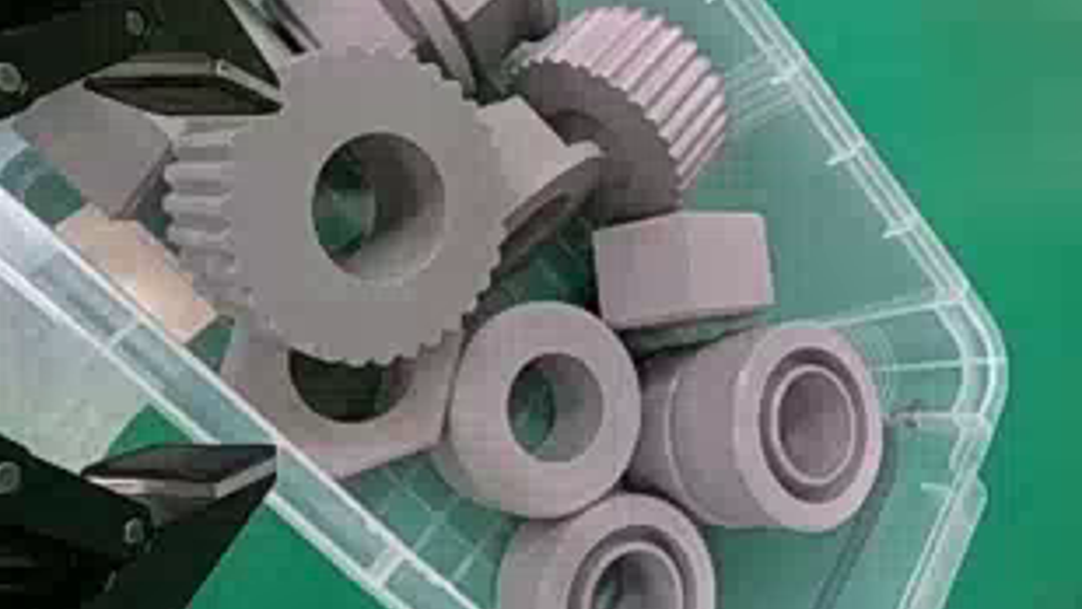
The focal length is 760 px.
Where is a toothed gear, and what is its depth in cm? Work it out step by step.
Pixel: (358, 306)
Edges: (210, 300), (480, 130)
Span in the image = √((480 - 210)² + (300 - 130)²) = 319 px
Physical span ≈ 10.5 cm
Distance = focal length × physical span / span in the image = 760 × 10.5 / 319 = 25.0 cm
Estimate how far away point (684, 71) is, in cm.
34.6
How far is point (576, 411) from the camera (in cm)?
37.7
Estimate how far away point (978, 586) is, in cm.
55.7
